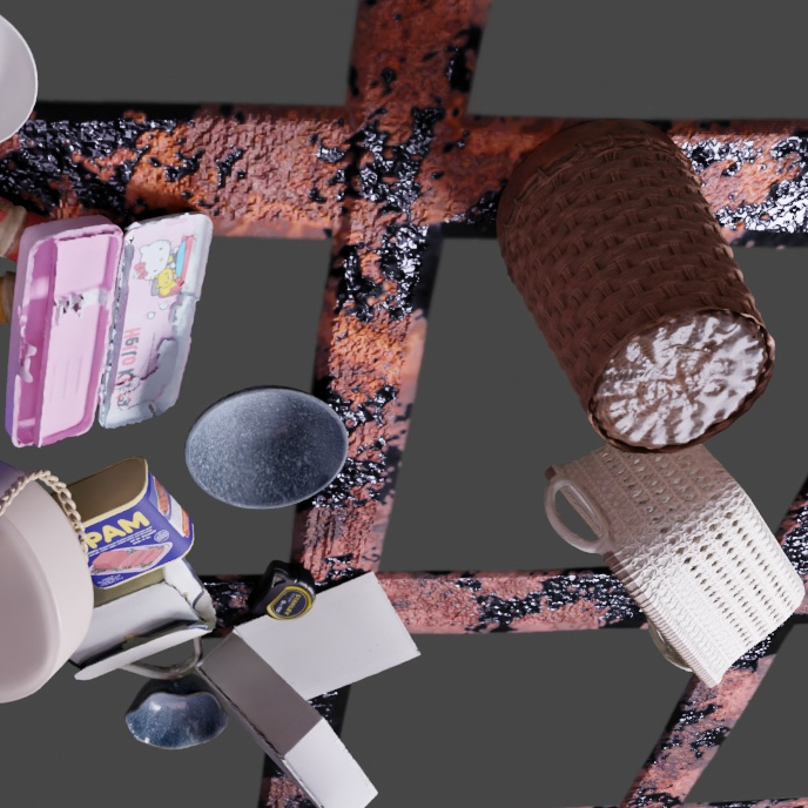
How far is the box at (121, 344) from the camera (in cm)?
82.5
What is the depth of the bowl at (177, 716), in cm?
117.8
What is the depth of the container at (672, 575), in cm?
97.9
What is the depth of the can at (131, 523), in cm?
98.2
